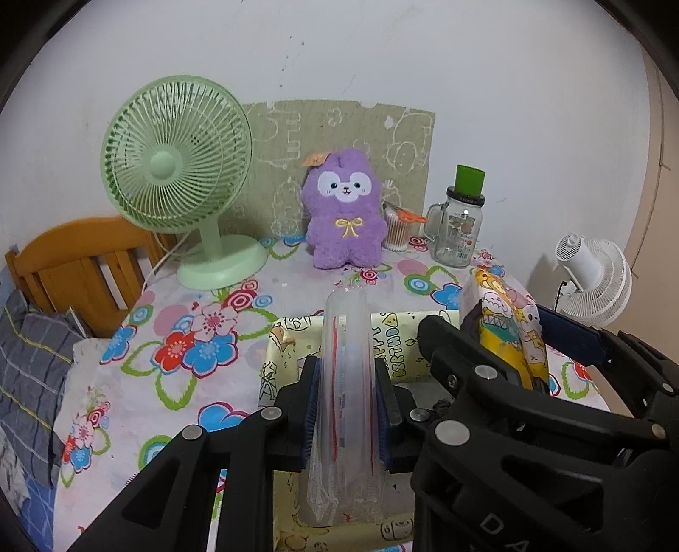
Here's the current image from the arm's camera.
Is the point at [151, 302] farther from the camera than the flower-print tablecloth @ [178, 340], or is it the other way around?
The point at [151, 302].

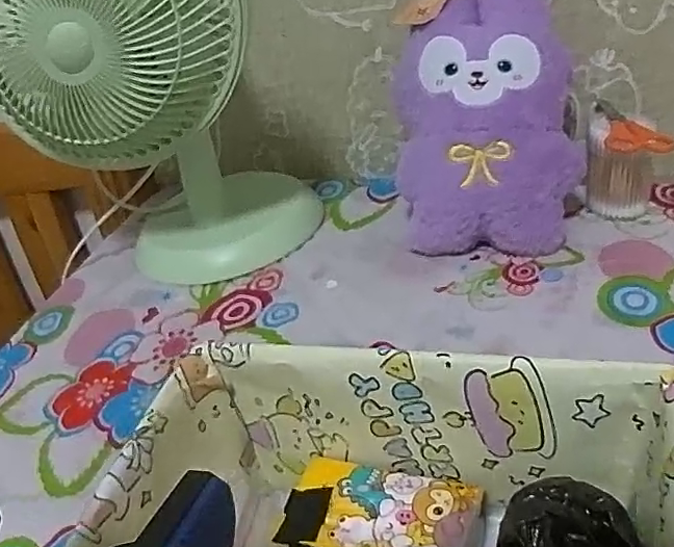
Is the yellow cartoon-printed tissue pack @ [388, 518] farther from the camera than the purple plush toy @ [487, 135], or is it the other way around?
The purple plush toy.

